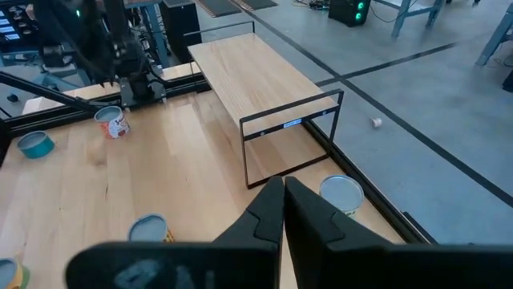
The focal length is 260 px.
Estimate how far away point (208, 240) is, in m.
0.461
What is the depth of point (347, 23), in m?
3.479
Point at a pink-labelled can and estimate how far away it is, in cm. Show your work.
Location: (109, 116)
Opposite edges: (105, 108), (119, 136)
Apparent size = √((119 - 105)² + (136 - 108)²) = 31 px
Real size ≈ 8.1 cm
Depth = focal length · real size / apparent size = 260 · 8.1 / 31 = 67.9 cm
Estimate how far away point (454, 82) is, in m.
2.361
